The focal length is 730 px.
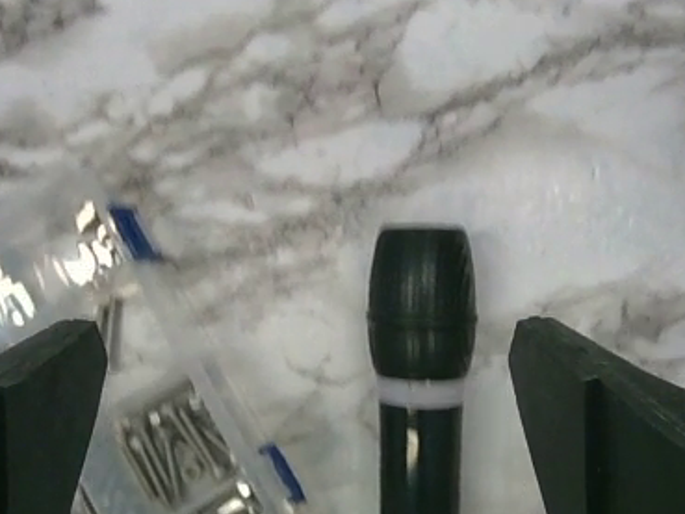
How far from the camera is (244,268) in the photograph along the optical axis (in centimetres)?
33.5

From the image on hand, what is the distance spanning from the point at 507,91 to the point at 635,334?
0.387ft

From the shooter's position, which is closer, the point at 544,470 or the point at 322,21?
the point at 544,470

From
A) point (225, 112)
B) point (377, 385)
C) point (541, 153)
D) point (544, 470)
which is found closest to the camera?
point (544, 470)

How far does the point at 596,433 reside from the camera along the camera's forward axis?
0.348 ft

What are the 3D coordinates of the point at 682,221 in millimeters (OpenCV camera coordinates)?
(143, -15, 308)

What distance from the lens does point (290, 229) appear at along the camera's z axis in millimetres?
332

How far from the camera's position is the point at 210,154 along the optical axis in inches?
13.32

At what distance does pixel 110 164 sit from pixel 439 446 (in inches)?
7.82

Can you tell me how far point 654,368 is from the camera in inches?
12.14

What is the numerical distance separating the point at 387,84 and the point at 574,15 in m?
0.086

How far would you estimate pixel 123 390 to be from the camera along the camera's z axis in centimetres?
33.7

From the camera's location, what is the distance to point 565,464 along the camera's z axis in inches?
4.76

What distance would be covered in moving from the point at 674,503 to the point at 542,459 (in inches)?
2.03

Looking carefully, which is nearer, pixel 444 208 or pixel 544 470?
pixel 544 470

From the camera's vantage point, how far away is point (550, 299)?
31.5 cm

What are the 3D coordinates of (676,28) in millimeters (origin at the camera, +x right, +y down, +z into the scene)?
(143, -98, 309)

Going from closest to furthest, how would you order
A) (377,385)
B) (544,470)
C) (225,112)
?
(544,470) → (377,385) → (225,112)

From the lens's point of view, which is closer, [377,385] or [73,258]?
[377,385]

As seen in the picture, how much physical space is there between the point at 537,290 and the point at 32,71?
0.261 metres

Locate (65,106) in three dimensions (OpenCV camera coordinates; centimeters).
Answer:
(-13.4, -7.3, 34.9)

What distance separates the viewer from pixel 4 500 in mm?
105

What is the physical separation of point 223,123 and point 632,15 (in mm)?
187
